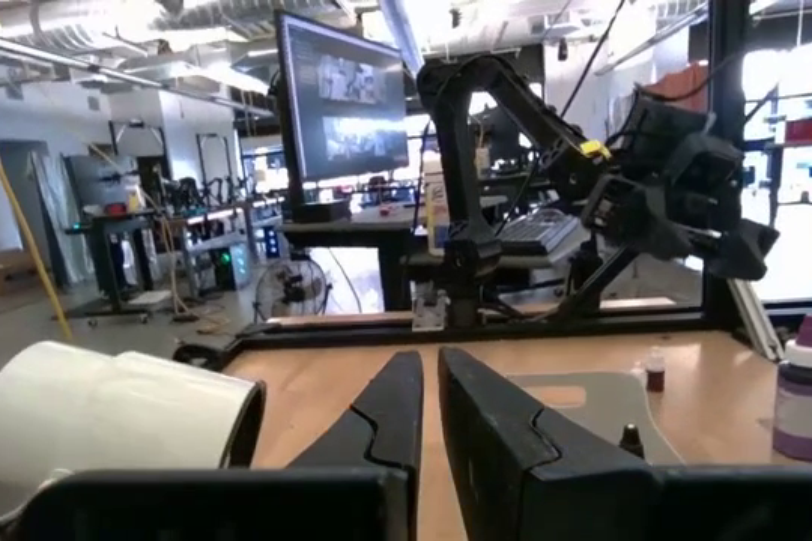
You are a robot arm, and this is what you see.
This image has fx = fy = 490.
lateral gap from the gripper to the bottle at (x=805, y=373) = 0.331 m right
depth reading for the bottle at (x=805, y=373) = 0.387 m
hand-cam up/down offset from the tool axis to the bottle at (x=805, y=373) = 0.150 m down
